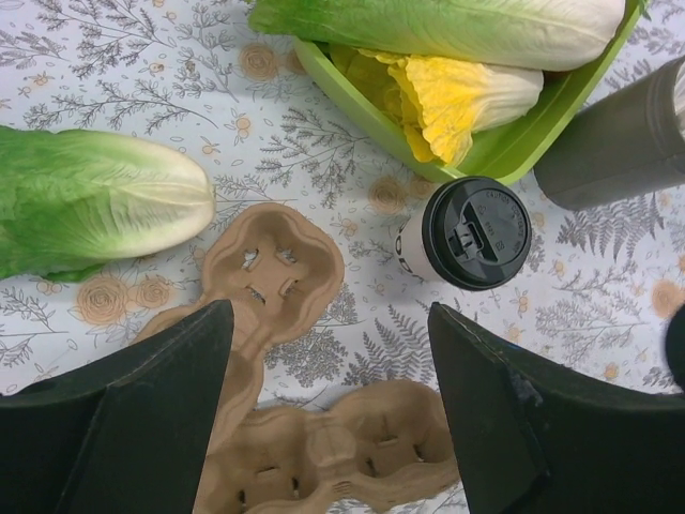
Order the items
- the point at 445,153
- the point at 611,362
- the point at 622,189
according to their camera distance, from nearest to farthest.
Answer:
the point at 445,153
the point at 622,189
the point at 611,362

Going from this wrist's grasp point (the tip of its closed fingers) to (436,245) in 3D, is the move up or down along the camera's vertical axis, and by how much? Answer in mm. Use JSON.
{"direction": "up", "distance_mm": 29}

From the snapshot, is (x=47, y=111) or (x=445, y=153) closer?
(x=445, y=153)

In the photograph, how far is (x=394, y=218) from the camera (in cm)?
42.6

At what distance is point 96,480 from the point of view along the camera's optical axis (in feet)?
0.225

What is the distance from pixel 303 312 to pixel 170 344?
9.96 inches

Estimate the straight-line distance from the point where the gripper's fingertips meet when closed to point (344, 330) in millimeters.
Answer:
260

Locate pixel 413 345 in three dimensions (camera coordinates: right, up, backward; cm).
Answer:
(7.9, -8.4, -41.9)

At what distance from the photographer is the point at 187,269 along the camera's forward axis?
0.377 m

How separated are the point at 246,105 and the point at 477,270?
0.263 meters

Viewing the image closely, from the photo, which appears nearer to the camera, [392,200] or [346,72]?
[346,72]

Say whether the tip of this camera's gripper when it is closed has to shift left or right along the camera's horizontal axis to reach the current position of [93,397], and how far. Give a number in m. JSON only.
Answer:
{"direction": "left", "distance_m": 0.037}

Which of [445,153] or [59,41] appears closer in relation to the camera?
[445,153]

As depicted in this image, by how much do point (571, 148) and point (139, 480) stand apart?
1.516 ft

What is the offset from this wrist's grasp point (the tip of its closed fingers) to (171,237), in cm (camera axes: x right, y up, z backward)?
(-12.0, 3.6, -16.4)

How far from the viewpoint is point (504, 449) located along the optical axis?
0.281ft

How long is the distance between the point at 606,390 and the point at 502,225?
0.863ft

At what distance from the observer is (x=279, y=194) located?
402 millimetres

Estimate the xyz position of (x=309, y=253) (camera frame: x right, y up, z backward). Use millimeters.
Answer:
(-21, 7, -370)

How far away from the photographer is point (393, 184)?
0.429 meters

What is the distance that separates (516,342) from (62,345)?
1.423 ft

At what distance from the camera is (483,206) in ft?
1.041

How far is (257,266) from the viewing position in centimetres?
38.4

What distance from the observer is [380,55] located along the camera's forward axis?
33.7cm

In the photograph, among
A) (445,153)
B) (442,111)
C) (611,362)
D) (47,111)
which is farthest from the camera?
(611,362)

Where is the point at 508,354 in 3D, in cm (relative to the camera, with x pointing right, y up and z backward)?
(4.0, -2.2, -9.6)

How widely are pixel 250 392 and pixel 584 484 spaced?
302 mm
